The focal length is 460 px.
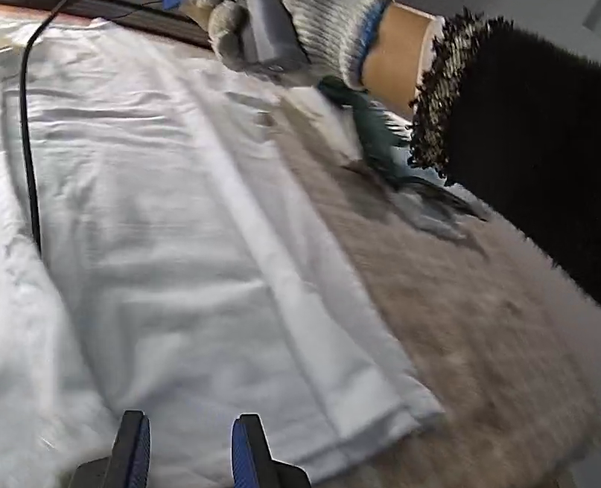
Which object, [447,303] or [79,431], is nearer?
[79,431]

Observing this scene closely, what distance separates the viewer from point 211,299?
24.5 cm

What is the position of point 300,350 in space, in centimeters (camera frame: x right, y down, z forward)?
(0.1, 6.0, 25.8)

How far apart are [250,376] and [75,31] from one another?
457 mm

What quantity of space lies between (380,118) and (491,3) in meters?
1.15

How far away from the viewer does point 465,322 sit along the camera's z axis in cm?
41.5

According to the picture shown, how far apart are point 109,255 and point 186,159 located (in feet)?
0.45

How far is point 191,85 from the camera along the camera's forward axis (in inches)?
18.22

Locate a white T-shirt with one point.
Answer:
(127,257)

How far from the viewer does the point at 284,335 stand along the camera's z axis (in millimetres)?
260

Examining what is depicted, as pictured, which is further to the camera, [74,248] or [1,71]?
[1,71]

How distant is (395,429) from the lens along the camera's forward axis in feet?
0.82

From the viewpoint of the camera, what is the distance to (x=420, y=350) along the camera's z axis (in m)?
0.33

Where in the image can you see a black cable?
(26,140)

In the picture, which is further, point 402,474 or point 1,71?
point 1,71

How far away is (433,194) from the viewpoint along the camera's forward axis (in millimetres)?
560

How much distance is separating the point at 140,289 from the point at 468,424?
246 mm

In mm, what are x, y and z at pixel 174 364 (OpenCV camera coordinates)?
(-58, 56, 201)

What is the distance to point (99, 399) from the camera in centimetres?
16.1
